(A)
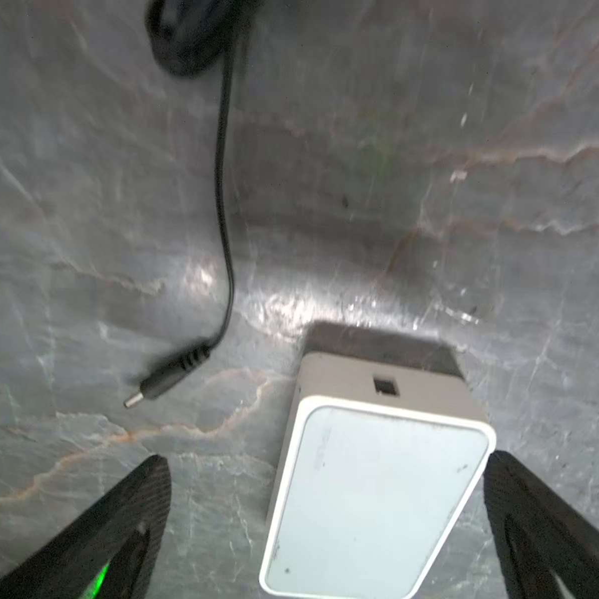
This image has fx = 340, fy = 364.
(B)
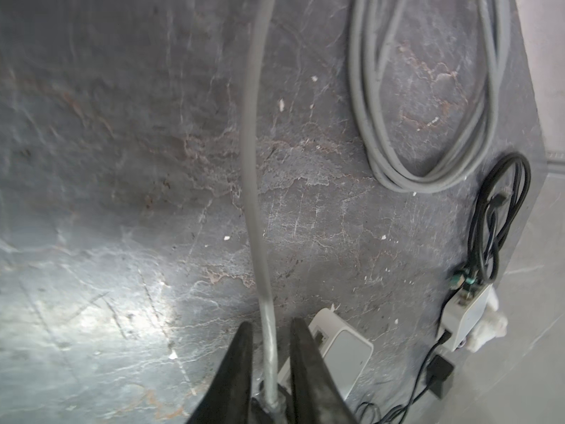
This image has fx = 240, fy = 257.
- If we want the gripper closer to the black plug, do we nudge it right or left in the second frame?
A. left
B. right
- B
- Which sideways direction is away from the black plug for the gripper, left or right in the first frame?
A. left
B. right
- B
